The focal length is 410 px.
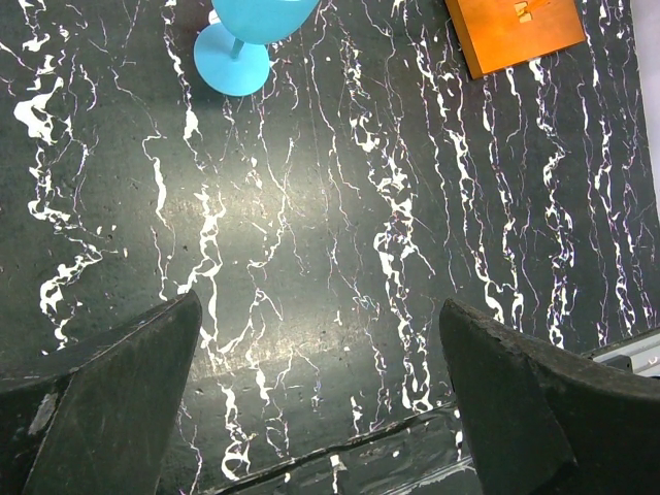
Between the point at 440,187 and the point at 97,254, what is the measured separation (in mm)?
376

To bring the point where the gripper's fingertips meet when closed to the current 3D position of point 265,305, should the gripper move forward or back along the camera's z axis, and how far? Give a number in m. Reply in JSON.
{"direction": "forward", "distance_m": 0.254}

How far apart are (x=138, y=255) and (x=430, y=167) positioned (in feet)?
1.10

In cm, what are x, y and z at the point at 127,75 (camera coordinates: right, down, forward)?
(-17.7, -15.8, 36.2)

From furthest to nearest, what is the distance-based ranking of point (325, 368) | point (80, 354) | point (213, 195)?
1. point (325, 368)
2. point (213, 195)
3. point (80, 354)

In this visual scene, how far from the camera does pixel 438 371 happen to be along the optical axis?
0.48 meters

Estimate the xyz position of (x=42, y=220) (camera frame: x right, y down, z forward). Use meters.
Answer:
(-0.233, -0.025, 0.333)

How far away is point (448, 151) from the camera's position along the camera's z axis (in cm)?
49.7

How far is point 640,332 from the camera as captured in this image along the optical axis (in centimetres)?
63.0

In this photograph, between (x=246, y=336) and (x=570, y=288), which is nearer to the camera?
(x=246, y=336)

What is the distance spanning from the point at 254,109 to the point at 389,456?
0.40m

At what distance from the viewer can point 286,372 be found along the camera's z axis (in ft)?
1.34

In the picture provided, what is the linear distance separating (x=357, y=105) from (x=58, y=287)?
344mm

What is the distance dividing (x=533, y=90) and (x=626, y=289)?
1.114 ft

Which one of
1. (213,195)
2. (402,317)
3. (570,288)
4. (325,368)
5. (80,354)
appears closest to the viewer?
(80,354)

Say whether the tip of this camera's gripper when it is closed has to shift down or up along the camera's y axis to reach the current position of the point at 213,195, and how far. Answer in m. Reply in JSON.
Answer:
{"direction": "up", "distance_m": 0.072}

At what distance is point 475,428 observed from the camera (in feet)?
0.37

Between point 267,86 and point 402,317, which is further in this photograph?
point 402,317

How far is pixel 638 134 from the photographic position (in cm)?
64.6

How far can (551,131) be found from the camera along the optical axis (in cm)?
56.8

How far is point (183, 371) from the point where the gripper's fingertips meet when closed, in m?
0.05

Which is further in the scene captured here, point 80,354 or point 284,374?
point 284,374

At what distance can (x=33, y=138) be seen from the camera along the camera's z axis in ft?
1.09

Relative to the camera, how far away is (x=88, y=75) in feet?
1.15

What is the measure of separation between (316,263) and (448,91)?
278mm

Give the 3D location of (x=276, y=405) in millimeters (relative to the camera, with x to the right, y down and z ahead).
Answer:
(-46, 155, 404)

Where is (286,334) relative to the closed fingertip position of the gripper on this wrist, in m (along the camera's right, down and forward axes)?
(-0.035, 0.066, 0.261)
